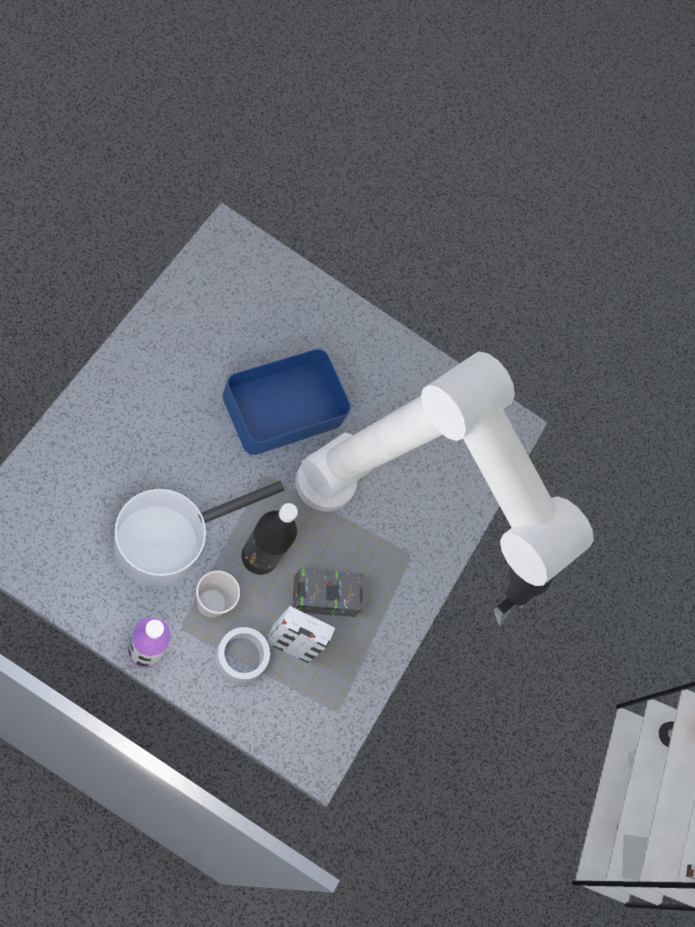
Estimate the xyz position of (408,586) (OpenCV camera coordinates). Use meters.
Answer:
(0.126, 0.252, 2.252)

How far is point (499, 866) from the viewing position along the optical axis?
296.2 centimetres

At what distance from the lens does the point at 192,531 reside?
2.175 meters

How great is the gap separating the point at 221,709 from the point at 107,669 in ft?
2.979

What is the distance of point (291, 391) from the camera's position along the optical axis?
2335 mm

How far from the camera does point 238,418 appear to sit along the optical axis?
87.88 inches

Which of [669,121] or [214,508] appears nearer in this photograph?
[214,508]

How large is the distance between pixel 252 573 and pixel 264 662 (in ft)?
0.628

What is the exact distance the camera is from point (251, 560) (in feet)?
6.975

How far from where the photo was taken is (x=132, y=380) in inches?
88.89

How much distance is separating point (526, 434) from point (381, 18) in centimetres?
210.8

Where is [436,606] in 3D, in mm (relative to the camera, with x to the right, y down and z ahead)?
(183, 293, 2252)

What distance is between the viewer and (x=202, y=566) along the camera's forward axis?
216.0 centimetres

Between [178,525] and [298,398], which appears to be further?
[298,398]

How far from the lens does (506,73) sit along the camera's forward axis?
393.7 cm

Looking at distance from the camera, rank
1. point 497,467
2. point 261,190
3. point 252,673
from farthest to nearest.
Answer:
point 261,190 > point 252,673 > point 497,467

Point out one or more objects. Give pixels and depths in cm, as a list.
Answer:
- bottle (270, 539): 199.7 cm
- box (328, 592): 213.9 cm

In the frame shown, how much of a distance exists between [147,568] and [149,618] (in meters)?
0.197
